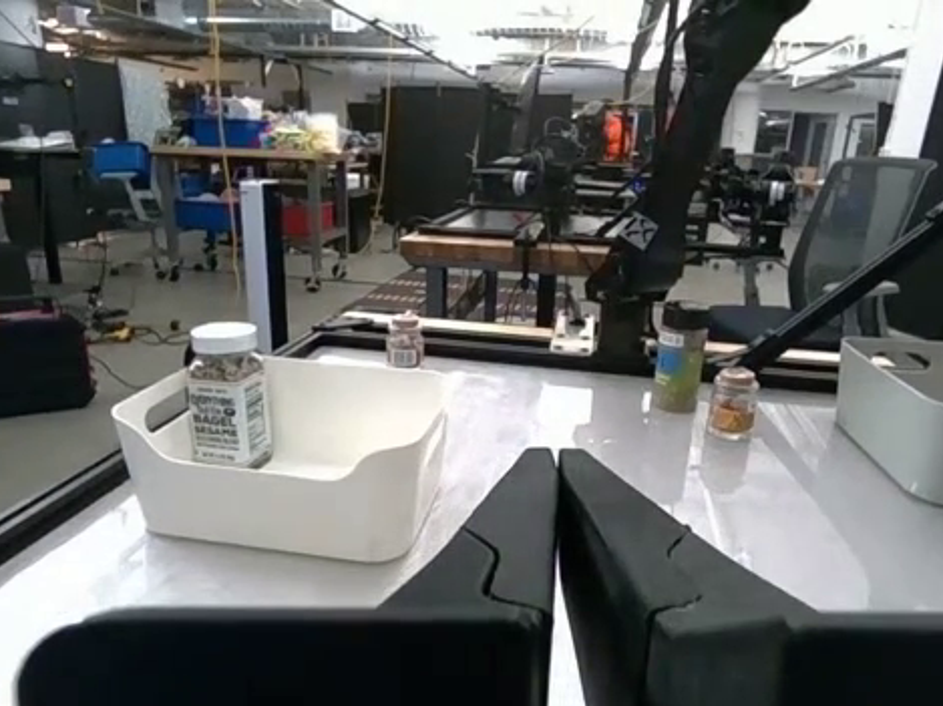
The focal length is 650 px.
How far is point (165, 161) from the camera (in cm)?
449.5
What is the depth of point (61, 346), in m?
2.587
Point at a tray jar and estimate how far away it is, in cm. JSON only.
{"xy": [226, 395], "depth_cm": 37.4}
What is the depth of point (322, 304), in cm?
417.6
